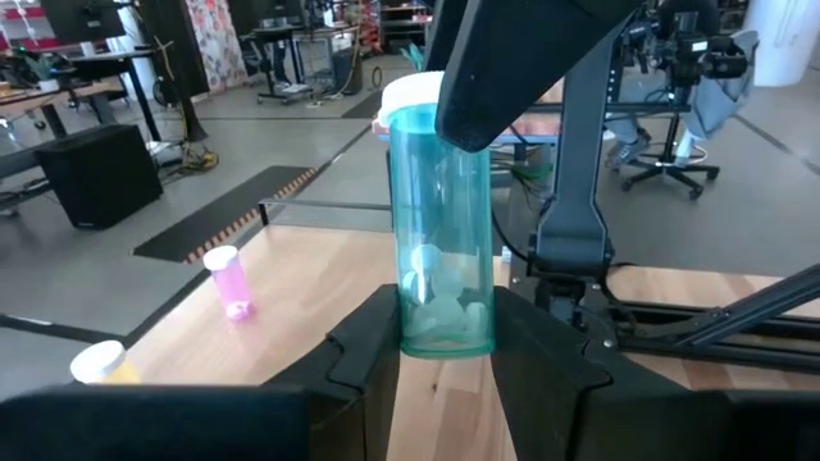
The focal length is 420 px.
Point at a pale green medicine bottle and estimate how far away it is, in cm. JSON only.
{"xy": [440, 174], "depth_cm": 9.7}
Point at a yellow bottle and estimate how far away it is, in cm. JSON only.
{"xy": [100, 366], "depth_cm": 24.2}
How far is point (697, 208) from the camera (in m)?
2.47
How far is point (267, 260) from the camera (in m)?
0.44
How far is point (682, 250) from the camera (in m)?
2.11
